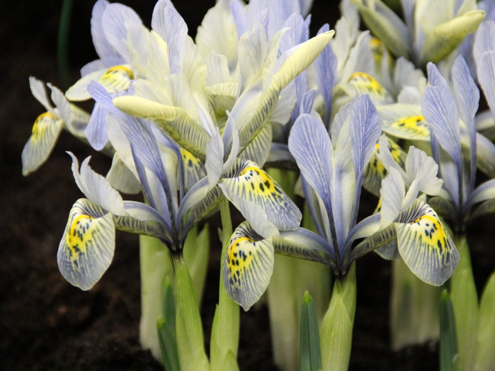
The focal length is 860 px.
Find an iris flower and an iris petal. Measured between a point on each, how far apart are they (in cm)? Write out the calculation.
Iris flower: pixel (341, 209), depth ≈ 24.7 cm
Iris petal: pixel (86, 244), depth ≈ 23.0 cm
Gap across the image ≈ 7.0 cm
Depth gap = 24.7 − 23.0 = 1.7 cm
Total distance = √(gap across the image² + depth gap²) = √(7.0² + 1.7²) = 7.2 cm
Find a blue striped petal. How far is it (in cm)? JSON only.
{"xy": [442, 114], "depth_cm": 25.4}
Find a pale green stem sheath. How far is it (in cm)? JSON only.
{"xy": [153, 289], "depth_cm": 29.7}
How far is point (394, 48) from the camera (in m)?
0.323
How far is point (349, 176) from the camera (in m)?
0.247
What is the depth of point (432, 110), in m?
0.251
